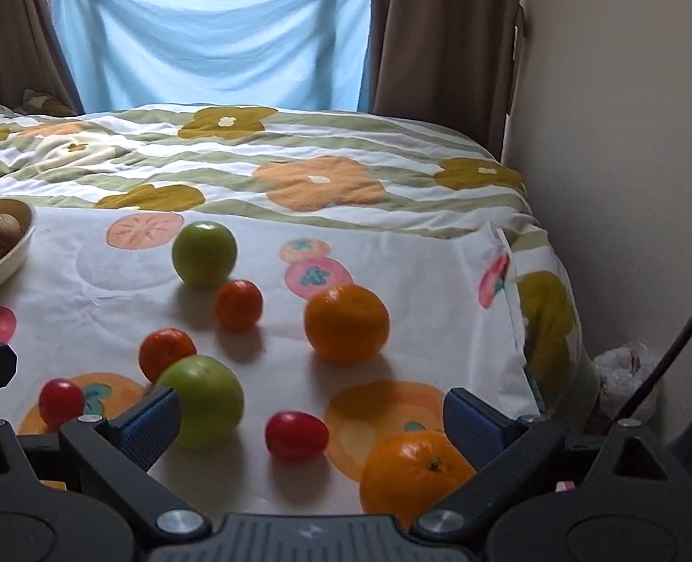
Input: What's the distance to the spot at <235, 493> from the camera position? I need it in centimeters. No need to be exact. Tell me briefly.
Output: The camera sees the spot at <235, 493> at a depth of 22cm.
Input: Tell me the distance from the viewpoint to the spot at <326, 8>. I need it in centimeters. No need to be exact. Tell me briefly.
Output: Measured from the camera, the spot at <326, 8> is 140cm away.
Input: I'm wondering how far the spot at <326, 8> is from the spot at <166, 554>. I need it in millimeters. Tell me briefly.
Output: As the crow flies, the spot at <166, 554> to the spot at <326, 8> is 1699mm.
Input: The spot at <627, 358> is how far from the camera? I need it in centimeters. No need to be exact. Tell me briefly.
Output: The estimated depth of the spot at <627, 358> from the camera is 69cm.
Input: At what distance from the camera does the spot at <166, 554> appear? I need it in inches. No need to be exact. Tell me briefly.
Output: The spot at <166, 554> sits 2in from the camera.
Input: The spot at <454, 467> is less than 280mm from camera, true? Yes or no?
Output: Yes
